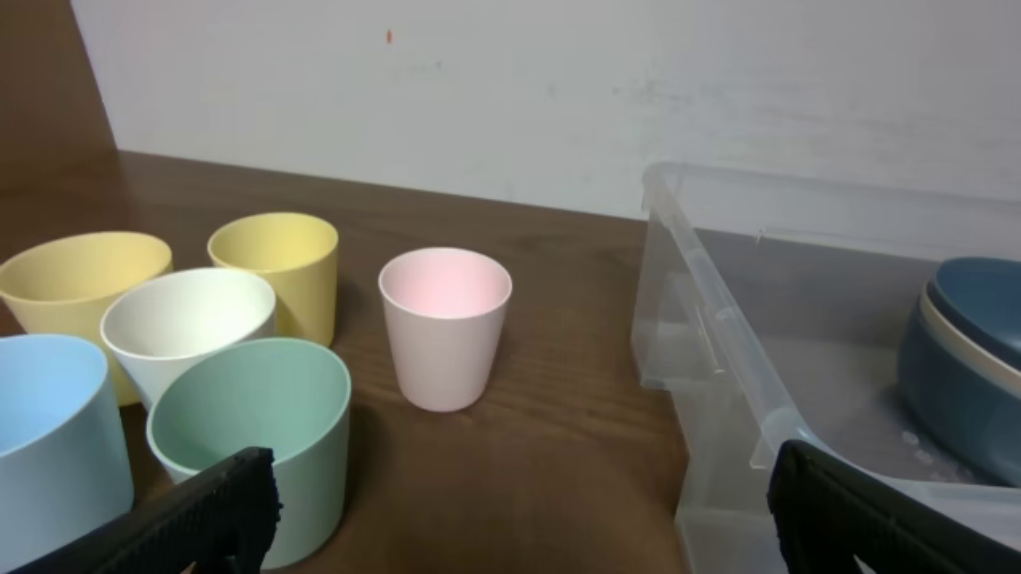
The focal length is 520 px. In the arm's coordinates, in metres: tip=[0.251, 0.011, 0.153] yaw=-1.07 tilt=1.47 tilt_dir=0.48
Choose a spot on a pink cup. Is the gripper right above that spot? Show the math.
Pink cup: at (444, 286)
Going straight down, the gripper lands: below the picture
Error right in the picture ≈ -0.032 m
Error up in the picture ≈ 0.227 m
Picture right, in the arm's axes = (cos(yaw), sin(yaw)) = (cos(-1.07), sin(-1.07)) = (0.480, -0.877)
Picture up, in the arm's axes = (-sin(yaw), cos(yaw)) = (0.877, 0.480)
Move = error right × picture right + error up × picture up = -0.032 × (0.480, -0.877) + 0.227 × (0.877, 0.480) = (0.184, 0.137) m
Goal = tip + move = (0.251, 0.011) + (0.184, 0.137) = (0.435, 0.148) m
Length of the move = √(0.184² + 0.137²) = 0.229 m
Lined up (within 0.02 m)? 0.229 ≥ 0.02, so no
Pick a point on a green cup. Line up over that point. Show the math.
Green cup: at (260, 396)
Going straight down, the gripper lands: below the picture
Error right in the picture ≈ -0.110 m
Error up in the picture ≈ 0.124 m
Picture right, in the arm's axes = (cos(yaw), sin(yaw)) = (cos(-1.07), sin(-1.07)) = (0.480, -0.877)
Picture up, in the arm's axes = (-sin(yaw), cos(yaw)) = (0.877, 0.480)
Move = error right × picture right + error up × picture up = -0.110 × (0.480, -0.877) + 0.124 × (0.877, 0.480) = (0.056, 0.156) m
Goal = tip + move = (0.251, 0.011) + (0.056, 0.156) = (0.307, 0.167) m
Length of the move = √(0.056² + 0.156²) = 0.166 m
Already lined up (within 0.02 m)? 0.166 ≥ 0.02, so no
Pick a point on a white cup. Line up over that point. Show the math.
White cup: at (200, 310)
Going straight down, the gripper lands: below the picture
Error right in the picture ≈ -0.165 m
Error up in the picture ≈ 0.178 m
Picture right, in the arm's axes = (cos(yaw), sin(yaw)) = (cos(-1.07), sin(-1.07)) = (0.480, -0.877)
Picture up, in the arm's axes = (-sin(yaw), cos(yaw)) = (0.877, 0.480)
Move = error right × picture right + error up × picture up = -0.165 × (0.480, -0.877) + 0.178 × (0.877, 0.480) = (0.077, 0.230) m
Goal = tip + move = (0.251, 0.011) + (0.077, 0.230) = (0.328, 0.241) m
Length of the move = √(0.077² + 0.230²) = 0.243 m
Already lined up (within 0.02 m)? 0.243 ≥ 0.02, so no
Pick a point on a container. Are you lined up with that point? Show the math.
Container: at (792, 262)
Going straight down, the gripper lands: below the picture
Error right in the picture ≈ 0.222 m
Error up in the picture ≈ 0.276 m
Picture right, in the arm's axes = (cos(yaw), sin(yaw)) = (cos(-1.07), sin(-1.07)) = (0.480, -0.877)
Picture up, in the arm's axes = (-sin(yaw), cos(yaw)) = (0.877, 0.480)
Move = error right × picture right + error up × picture up = 0.222 × (0.480, -0.877) + 0.276 × (0.877, 0.480) = (0.349, -0.062) m
Goal = tip + move = (0.251, 0.011) + (0.349, -0.062) = (0.600, -0.051) m
Length of the move = √(0.349² + (-0.062)²) = 0.354 m
Lined up (within 0.02 m)? 0.354 ≥ 0.02, so no
